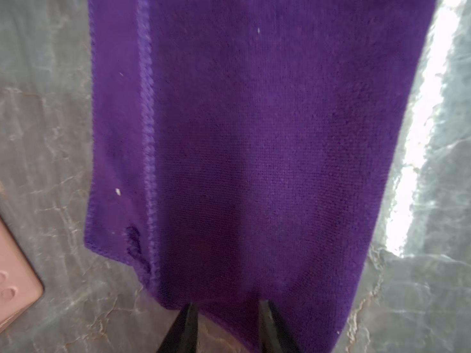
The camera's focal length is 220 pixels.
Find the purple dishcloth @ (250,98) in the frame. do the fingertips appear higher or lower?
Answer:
The fingertips are lower in the frame.
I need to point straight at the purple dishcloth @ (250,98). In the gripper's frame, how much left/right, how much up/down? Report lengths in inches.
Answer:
The alignment correction needed for the purple dishcloth @ (250,98) in the gripper frame is 0.4 in right and 3.1 in up.
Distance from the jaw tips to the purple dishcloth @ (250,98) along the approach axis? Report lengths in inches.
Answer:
The purple dishcloth @ (250,98) lies ahead of the gripper tips, along the gripper axis, by 1.5 in.
